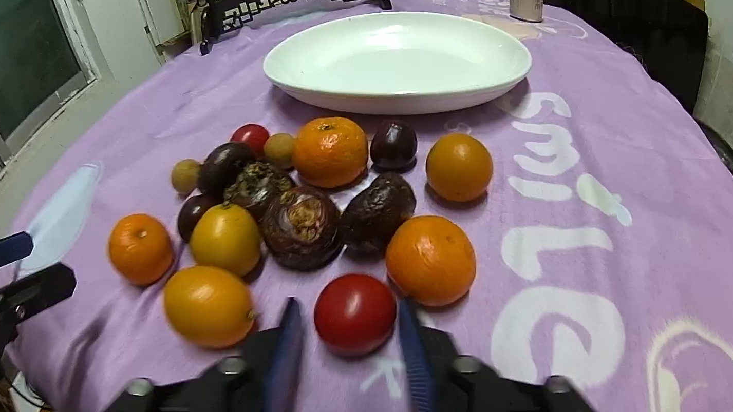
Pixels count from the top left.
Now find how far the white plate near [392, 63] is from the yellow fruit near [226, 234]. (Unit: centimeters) Close to 24.8 centimeters.
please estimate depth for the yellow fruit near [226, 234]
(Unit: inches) The camera is 5.3 inches from the yellow fruit near [226, 234].
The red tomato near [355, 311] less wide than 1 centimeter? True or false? False
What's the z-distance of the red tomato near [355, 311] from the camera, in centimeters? Around 10.6 centimeters.
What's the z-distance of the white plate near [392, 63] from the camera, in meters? Its depth is about 0.288 meters.
